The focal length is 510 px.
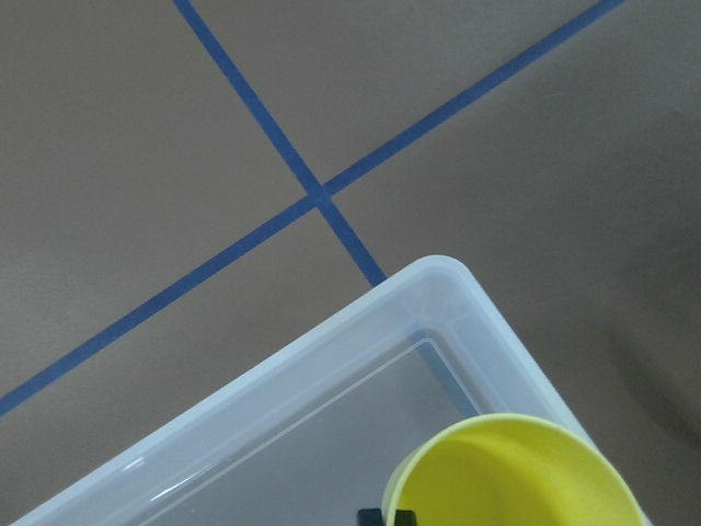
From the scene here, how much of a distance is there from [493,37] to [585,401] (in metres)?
0.229

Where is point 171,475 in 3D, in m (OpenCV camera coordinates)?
(-0.097, 0.113, 0.275)

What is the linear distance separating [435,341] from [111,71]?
0.289 meters

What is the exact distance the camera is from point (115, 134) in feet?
1.122

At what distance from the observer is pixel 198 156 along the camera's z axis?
330 mm

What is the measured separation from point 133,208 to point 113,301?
0.061m

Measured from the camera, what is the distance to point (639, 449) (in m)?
0.256

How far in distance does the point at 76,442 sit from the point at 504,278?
0.854ft

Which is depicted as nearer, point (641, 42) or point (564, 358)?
point (564, 358)

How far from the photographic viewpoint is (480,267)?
290mm

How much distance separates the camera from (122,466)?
0.915 ft

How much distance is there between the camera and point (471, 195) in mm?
302

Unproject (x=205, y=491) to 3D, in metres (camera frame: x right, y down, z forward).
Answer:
(-0.078, 0.121, 0.272)

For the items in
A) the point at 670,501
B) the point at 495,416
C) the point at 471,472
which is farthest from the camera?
the point at 670,501

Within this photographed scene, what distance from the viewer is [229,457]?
275mm

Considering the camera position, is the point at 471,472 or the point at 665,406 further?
the point at 665,406

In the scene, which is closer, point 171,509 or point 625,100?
point 171,509

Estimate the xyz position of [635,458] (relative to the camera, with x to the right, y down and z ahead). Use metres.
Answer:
(0.143, 0.097, 0.255)

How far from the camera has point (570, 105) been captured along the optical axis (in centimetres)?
31.0

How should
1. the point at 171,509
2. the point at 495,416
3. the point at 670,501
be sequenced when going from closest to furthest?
the point at 495,416, the point at 670,501, the point at 171,509

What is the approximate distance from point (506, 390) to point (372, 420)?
0.237ft

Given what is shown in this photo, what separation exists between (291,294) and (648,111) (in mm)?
239

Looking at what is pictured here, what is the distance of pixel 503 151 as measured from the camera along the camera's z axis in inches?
12.08
